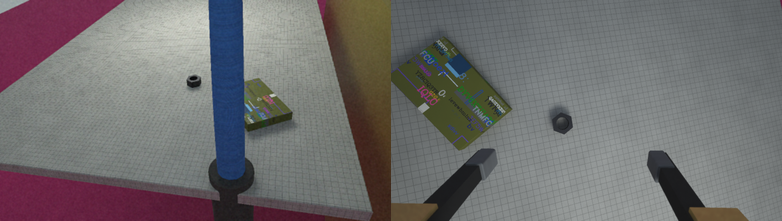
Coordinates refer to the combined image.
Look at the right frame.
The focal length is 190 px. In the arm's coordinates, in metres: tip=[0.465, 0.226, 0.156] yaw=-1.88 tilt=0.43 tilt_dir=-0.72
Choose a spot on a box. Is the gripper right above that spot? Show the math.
Box: at (450, 93)
Going straight down, the gripper lands at: (559, 132)
Offset right in the image ≈ -0.195 m
Offset up in the image ≈ 0.069 m
Image right, in the arm's axes = (cos(yaw), sin(yaw)) = (cos(-1.88), sin(-1.88)) = (-0.304, -0.953)
Image up, in the arm's axes = (-sin(yaw), cos(yaw)) = (0.953, -0.304)
Move = offset right × image right + offset up × image up = -0.195 × (-0.304, -0.953) + 0.069 × (0.953, -0.304) = (0.125, 0.165) m
Goal = tip + move = (0.465, 0.226) + (0.125, 0.165) = (0.590, 0.391) m
Length of the move = √(0.125² + 0.165²) = 0.207 m
Lined up (within 0.02 m)? 0.207 ≥ 0.02, so no
